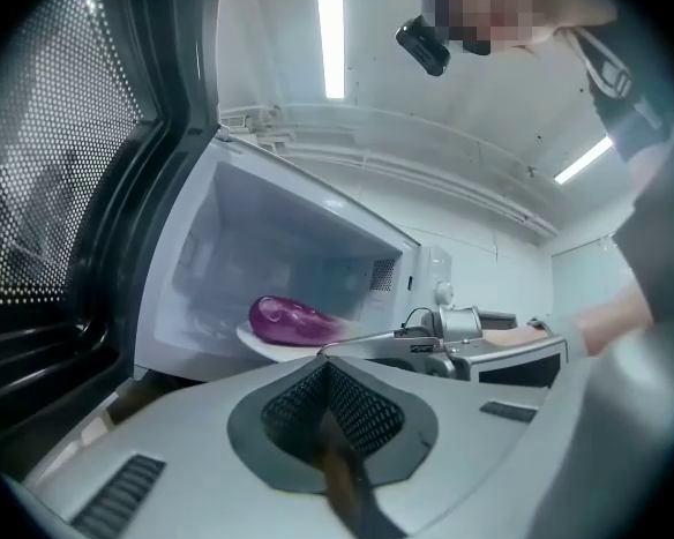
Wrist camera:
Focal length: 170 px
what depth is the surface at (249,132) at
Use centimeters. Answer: About 199.8 cm.
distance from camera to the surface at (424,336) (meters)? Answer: Maybe 0.144 m.
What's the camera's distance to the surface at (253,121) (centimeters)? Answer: Estimated at 199.4 cm.
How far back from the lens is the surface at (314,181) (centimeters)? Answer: Roughly 18.3 cm.
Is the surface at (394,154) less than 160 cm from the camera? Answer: no
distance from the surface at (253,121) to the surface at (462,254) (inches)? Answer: I get 145.7 in.
